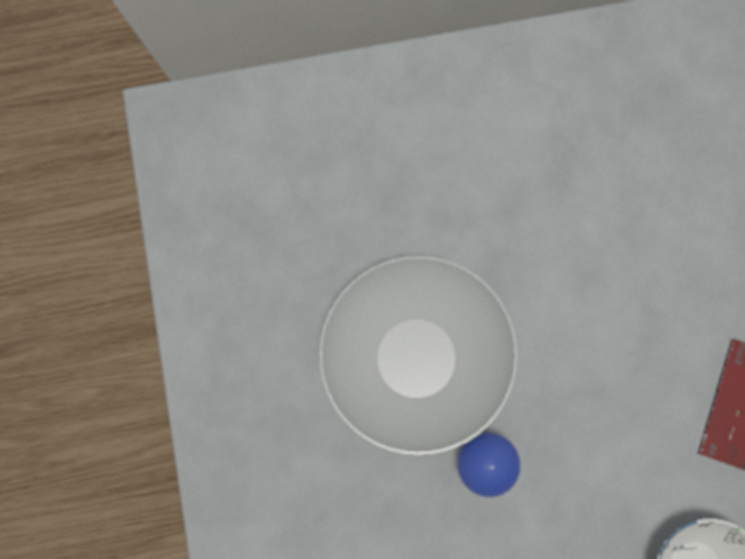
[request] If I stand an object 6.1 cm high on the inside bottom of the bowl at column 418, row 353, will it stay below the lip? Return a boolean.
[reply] True
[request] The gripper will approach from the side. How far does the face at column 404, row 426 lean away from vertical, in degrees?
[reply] 31 degrees.
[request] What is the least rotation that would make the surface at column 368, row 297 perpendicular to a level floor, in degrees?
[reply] 27 degrees.
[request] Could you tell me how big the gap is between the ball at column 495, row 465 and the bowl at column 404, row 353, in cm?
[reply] 2.5 cm.
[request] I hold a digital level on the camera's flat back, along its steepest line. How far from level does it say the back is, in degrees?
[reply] 9 degrees.
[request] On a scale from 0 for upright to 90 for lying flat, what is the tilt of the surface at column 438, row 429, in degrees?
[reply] 28 degrees.
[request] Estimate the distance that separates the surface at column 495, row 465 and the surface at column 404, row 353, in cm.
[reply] 16.1 cm.
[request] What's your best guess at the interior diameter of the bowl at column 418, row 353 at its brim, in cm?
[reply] 19.0 cm.
